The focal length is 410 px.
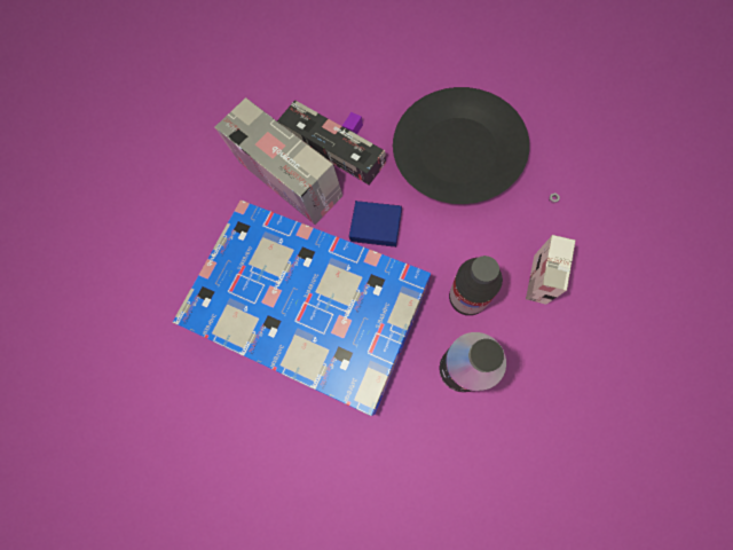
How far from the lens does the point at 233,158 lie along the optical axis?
695mm

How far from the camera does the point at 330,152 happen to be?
641 mm

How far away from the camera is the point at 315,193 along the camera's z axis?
1.904 feet

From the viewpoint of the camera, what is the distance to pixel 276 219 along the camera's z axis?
0.591 meters

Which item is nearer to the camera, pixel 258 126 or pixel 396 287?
pixel 396 287

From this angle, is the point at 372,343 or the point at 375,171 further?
the point at 375,171

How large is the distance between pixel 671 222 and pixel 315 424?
1.899ft

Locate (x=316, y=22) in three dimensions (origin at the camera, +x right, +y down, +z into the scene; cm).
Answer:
(-9.2, -46.5, 76.3)

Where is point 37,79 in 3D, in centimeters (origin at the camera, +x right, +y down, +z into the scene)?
(-62.6, -37.1, 78.7)

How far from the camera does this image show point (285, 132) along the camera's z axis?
586 mm

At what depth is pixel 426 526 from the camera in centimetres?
51.4

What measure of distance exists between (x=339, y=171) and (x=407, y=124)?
13.1cm

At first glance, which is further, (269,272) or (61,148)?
(61,148)

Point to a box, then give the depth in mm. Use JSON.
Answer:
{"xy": [550, 269], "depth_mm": 511}

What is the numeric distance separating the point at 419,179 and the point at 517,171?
144 millimetres

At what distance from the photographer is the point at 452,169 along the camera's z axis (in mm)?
647

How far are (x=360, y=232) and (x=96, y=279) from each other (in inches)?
16.73

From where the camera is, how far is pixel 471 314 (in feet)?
1.885
